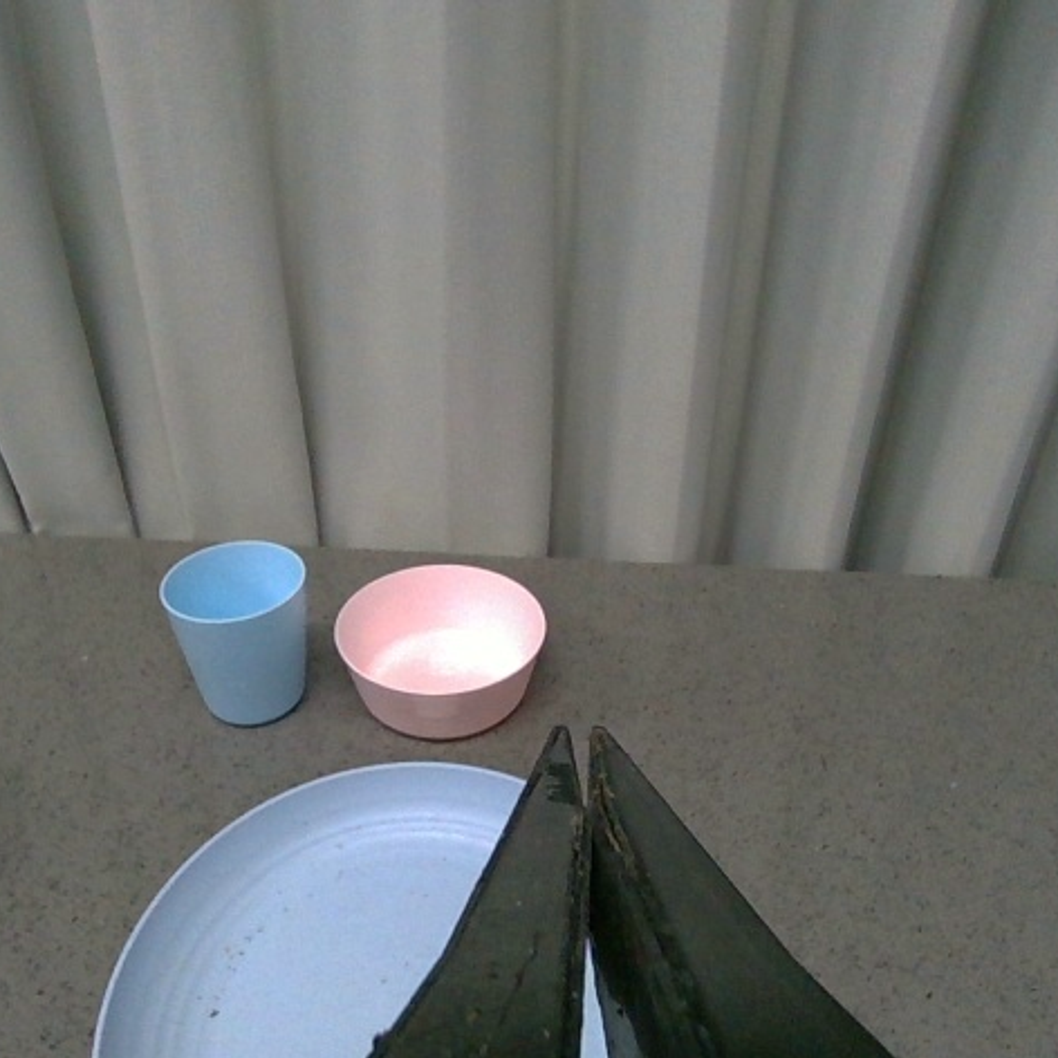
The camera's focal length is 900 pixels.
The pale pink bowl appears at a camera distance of 555 mm.
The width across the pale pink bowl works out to 112 mm.
